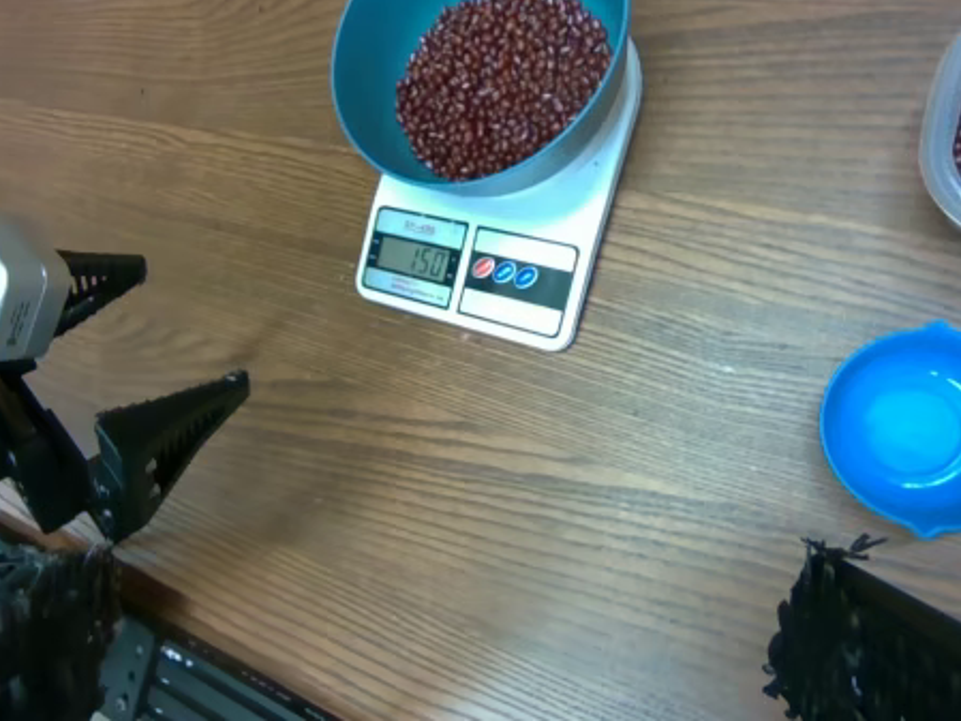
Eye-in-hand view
According to the wrist camera, the blue bowl at 386,22 sits relative to the claw's center line at 6.8 cm up.
Along the tool axis, the smaller blue scoop at 951,439 sits beyond the tool tip by 20.2 cm.
Along the tool axis, the blue bowl at 386,22 sits beyond the tool tip by 37.8 cm.
The side offset from the fingertips to the blue bowl at 386,22 works out to 4.6 cm to the left.
The side-to-side move that centers the gripper on the smaller blue scoop at 951,439 is 22.9 cm to the right.
